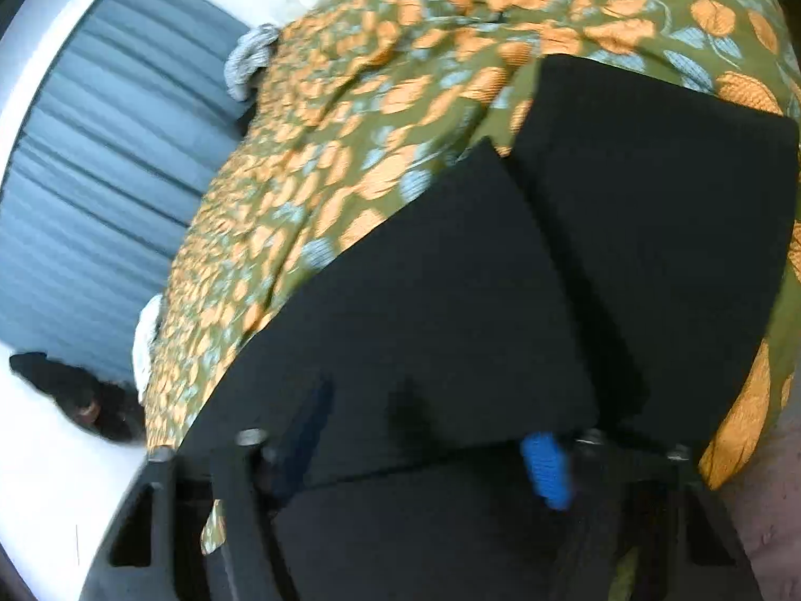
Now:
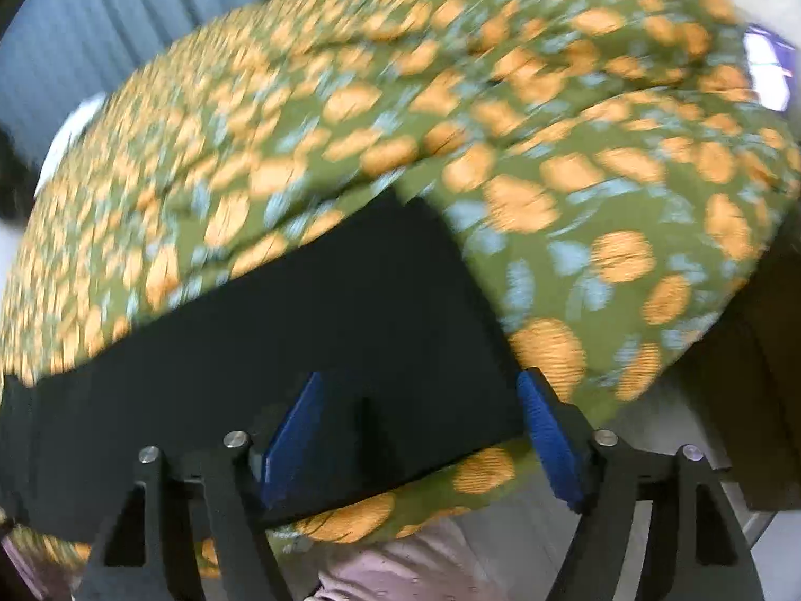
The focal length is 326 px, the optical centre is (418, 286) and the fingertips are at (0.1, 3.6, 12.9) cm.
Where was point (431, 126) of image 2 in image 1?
[495, 53]
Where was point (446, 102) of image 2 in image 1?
[485, 41]
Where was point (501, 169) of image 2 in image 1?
[580, 29]
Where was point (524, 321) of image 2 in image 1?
[715, 82]
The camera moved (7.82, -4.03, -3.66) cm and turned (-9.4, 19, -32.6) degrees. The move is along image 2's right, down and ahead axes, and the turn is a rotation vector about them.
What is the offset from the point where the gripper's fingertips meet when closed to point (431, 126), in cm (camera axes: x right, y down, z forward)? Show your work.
Same point in image 1: (495, 53)
Lens distortion: too large to triangulate
Depth by eye ~ 21.8 cm
Right of the camera ~ 1.0 cm
Down from the camera ~ -11.7 cm
Offset = (right, down, depth) - fingertips = (1.0, -11.7, 21.8) - (0.1, 3.6, 12.9) = (0.9, -15.3, 8.9) cm
Is that point where the fingertips would close? no
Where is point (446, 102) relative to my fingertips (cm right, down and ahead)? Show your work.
Same point in image 1: (485, 41)
Lens distortion: too large to triangulate
Depth by eye ~ 24.0 cm
Right of the camera ~ 2.4 cm
Down from the camera ~ -15.3 cm
Offset = (right, down, depth) - fingertips = (2.4, -15.3, 24.0) - (0.1, 3.6, 12.9) = (2.3, -18.9, 11.1) cm
Is that point where the fingertips would close? no
